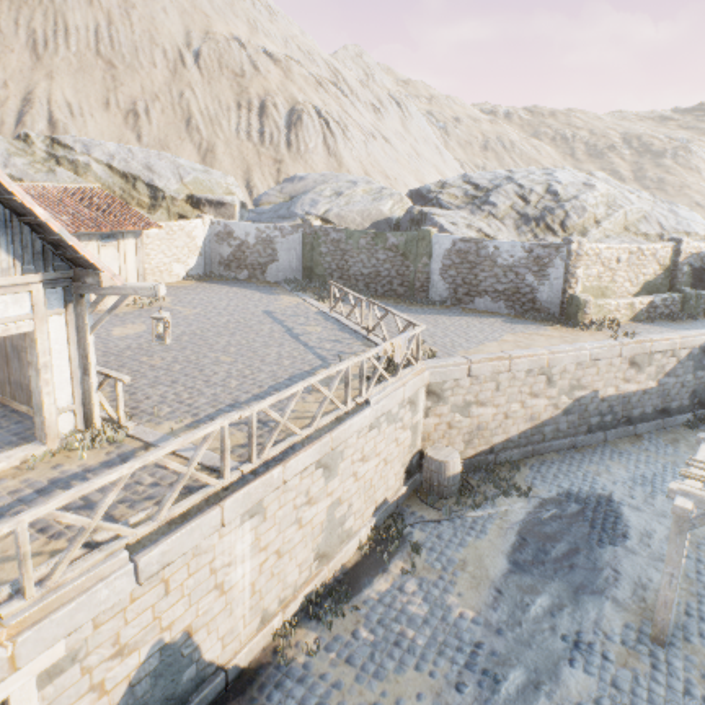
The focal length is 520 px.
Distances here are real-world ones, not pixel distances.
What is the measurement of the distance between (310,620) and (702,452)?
8398 millimetres

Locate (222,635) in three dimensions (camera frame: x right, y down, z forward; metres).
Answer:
(-2.05, 4.45, 8.78)

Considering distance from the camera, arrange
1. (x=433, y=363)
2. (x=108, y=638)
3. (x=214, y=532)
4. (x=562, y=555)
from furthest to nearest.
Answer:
(x=433, y=363) > (x=562, y=555) > (x=214, y=532) > (x=108, y=638)

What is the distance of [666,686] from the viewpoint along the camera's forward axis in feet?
29.9

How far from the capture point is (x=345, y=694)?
29.2 feet

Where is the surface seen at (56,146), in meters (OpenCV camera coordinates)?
(-16.22, -11.44, 28.17)

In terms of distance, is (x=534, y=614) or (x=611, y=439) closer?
(x=534, y=614)

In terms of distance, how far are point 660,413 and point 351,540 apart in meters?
13.2

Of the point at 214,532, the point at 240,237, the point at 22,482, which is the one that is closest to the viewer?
the point at 214,532

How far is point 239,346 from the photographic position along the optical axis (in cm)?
1573

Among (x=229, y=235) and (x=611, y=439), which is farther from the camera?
(x=229, y=235)

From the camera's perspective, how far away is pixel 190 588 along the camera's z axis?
7.90 metres

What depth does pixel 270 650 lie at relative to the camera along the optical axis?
966cm

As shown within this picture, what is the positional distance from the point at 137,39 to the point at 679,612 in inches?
2640

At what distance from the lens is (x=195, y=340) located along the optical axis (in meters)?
16.2

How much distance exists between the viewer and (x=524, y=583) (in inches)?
446

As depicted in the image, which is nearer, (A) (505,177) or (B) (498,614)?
(B) (498,614)

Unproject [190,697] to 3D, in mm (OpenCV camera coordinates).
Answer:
(-2425, 5134, 8384)

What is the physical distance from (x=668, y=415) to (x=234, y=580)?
666 inches

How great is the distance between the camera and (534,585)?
11296 mm

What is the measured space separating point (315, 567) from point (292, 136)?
49067 millimetres

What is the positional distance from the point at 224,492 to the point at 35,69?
56.7m

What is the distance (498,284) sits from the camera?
21120mm
